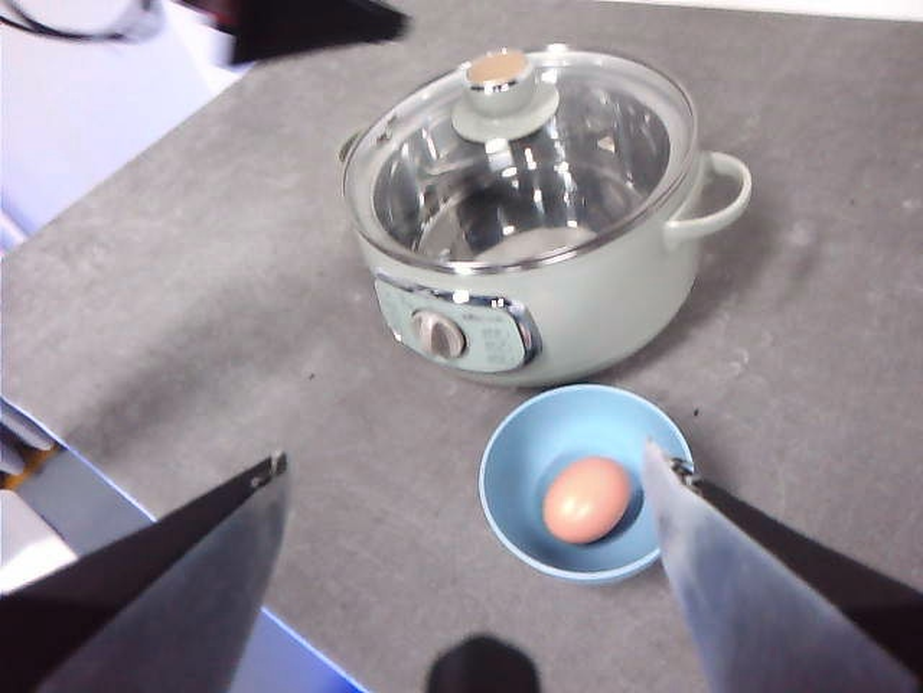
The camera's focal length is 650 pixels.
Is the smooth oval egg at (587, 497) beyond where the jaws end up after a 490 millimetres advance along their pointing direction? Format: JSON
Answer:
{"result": false}
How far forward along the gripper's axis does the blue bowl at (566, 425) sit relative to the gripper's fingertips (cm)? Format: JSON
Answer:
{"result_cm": 25.2}
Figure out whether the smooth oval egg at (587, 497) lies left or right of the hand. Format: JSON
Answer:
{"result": "right"}
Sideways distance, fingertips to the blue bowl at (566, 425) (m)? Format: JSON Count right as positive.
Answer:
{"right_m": 0.060}
